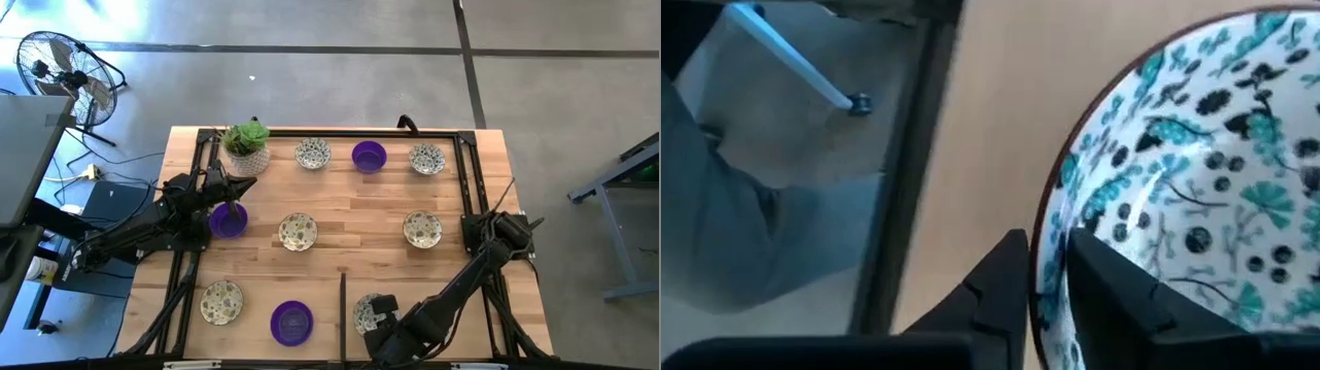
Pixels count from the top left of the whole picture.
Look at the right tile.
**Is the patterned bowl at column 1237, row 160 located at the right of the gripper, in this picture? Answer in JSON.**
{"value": true}

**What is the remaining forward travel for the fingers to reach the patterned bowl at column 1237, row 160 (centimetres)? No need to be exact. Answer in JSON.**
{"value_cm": 4}

